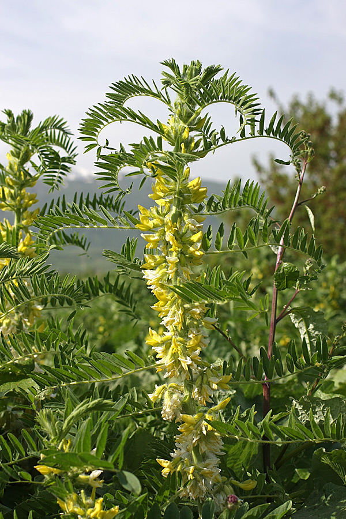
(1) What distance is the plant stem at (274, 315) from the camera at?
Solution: That's 72.6 centimetres.
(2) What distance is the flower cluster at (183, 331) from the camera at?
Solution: That's 62.1 centimetres.
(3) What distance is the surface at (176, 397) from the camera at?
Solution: That's 61.3 centimetres.
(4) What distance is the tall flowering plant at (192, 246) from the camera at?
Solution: That's 60.6 centimetres.
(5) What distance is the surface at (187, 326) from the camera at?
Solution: That's 62.3 centimetres.
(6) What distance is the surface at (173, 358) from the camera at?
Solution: That's 61.0 centimetres.
